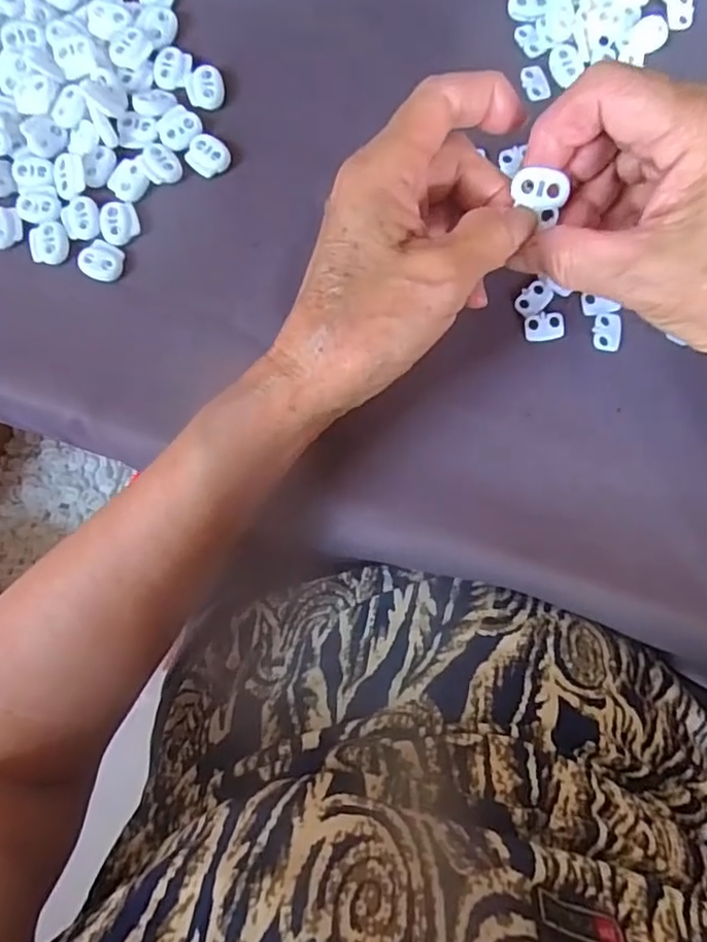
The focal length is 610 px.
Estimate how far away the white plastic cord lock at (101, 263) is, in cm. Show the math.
Endpoints: (77, 260), (125, 260)
True size ≈ 2.4 cm
Size in the image = 125 - 77 = 48 px
Distance = focal length × true size / size in the image = 610 × 2.4 / 48 = 30.5 cm
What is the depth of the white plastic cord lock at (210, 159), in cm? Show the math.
Endpoints: (192, 140), (224, 172)
True size ≈ 2.4 cm
Size in the image = √((224 - 192)² + (172 - 140)²) = 45 px
Distance = focal length × true size / size in the image = 610 × 2.4 / 45 = 32.5 cm
